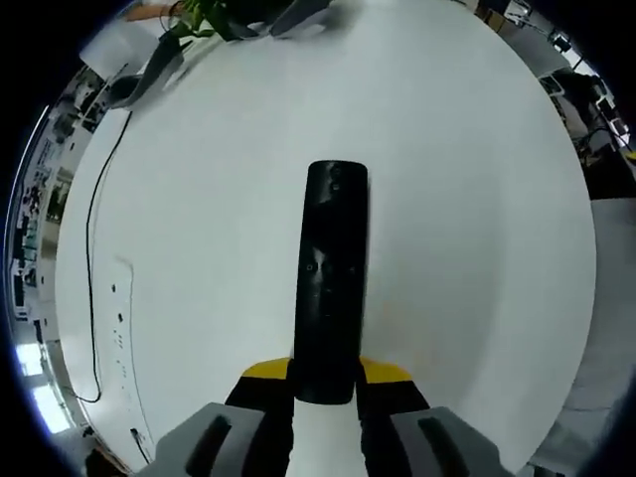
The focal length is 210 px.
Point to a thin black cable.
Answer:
[87,248]

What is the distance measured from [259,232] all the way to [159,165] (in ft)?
0.51

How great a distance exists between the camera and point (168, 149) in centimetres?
15.4

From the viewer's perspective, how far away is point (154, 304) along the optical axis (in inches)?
5.37

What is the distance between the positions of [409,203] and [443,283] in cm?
5.9

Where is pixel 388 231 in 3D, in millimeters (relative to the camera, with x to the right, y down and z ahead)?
(38, -15, 130)

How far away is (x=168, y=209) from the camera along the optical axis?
14.5 centimetres

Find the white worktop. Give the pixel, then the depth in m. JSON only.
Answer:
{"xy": [477, 198], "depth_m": 0.128}

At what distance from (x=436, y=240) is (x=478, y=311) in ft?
0.20

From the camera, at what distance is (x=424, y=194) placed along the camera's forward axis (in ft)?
0.43

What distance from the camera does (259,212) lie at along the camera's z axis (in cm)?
13.7

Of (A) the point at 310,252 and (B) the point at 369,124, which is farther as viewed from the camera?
(B) the point at 369,124

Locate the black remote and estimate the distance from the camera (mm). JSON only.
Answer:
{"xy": [329, 277], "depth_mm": 107}

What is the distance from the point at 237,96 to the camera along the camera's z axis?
154mm

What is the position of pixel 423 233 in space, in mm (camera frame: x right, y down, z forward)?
(63, -15, 129)

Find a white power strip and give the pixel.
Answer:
(119, 339)

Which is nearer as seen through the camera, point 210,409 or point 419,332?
point 210,409

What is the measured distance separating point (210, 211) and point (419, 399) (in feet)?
0.57

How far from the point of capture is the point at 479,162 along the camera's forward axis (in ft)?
0.43

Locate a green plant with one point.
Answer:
[205, 14]

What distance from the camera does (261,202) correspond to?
138 millimetres

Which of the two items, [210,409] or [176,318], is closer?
[210,409]
